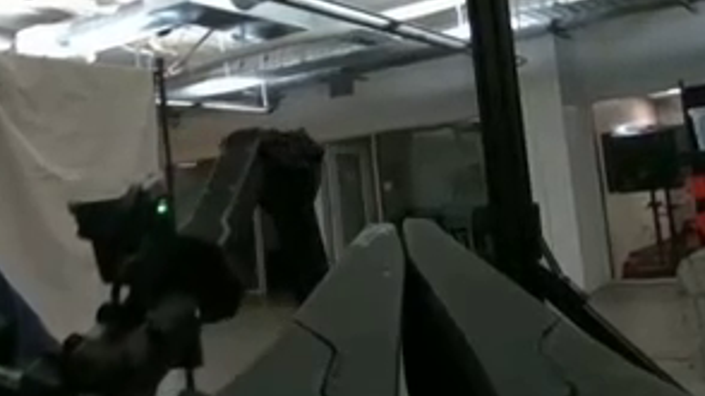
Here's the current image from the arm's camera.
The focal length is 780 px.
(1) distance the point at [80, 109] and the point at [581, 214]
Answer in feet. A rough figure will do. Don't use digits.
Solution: eleven feet
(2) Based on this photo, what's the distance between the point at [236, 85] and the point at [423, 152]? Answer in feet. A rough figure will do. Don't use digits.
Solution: four feet
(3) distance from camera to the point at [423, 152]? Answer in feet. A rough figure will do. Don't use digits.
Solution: sixteen feet
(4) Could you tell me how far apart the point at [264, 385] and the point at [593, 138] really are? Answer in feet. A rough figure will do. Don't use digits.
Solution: seventeen feet
